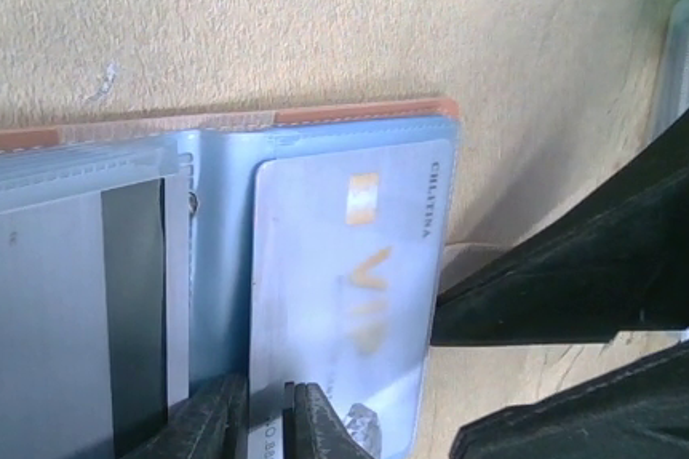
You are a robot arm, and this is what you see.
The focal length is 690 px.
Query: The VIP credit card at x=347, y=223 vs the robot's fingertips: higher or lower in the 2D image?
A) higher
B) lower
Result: A) higher
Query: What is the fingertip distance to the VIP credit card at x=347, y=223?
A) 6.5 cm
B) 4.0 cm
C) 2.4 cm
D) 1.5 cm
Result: B) 4.0 cm
